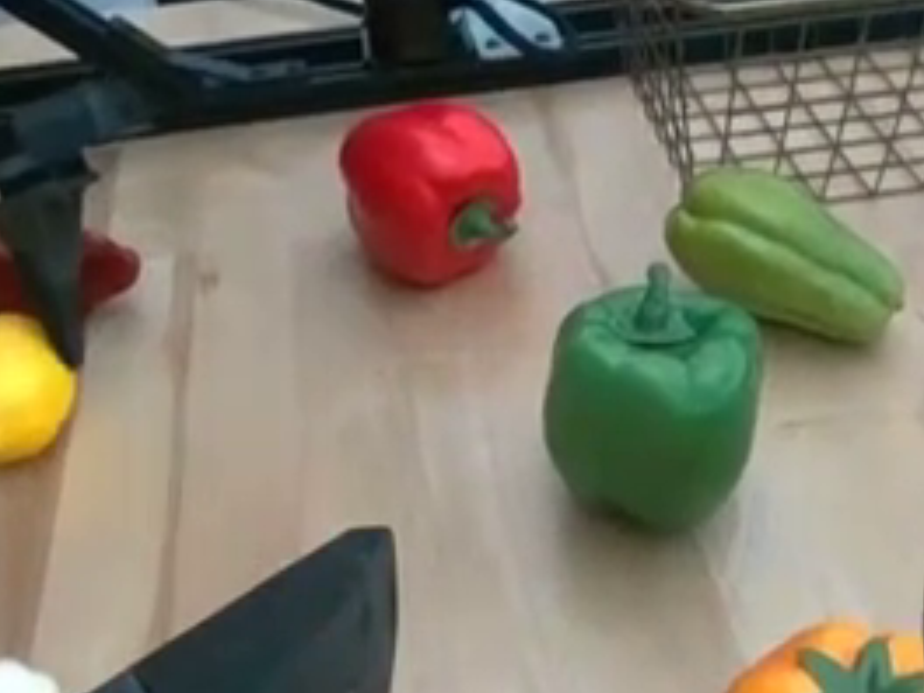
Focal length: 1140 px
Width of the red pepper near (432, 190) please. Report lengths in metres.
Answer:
0.080 m.
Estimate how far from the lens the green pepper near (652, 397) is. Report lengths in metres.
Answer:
0.364 m.
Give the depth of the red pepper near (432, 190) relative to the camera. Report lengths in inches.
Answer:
19.4 in.
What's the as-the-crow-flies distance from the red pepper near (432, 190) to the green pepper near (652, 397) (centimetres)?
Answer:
17.9 cm.
